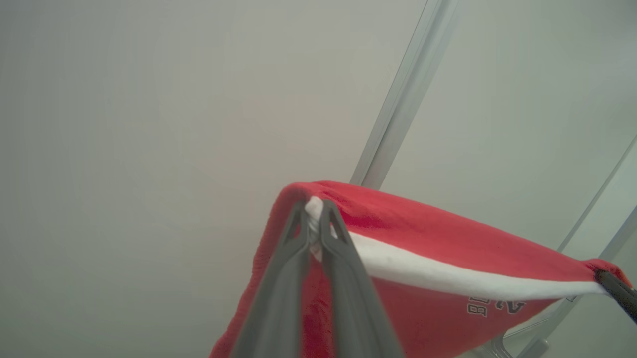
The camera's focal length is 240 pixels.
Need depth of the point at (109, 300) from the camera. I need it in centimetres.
About 32.6 cm from the camera.
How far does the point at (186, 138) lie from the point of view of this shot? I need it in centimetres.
28.8 cm.
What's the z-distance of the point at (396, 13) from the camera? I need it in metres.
Somewhere near 0.331 m.
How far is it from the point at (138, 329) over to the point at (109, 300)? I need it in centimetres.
It comes to 7.5 cm.
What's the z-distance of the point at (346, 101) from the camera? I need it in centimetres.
It's 36.0 cm away.
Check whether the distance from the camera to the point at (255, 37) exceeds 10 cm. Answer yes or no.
yes
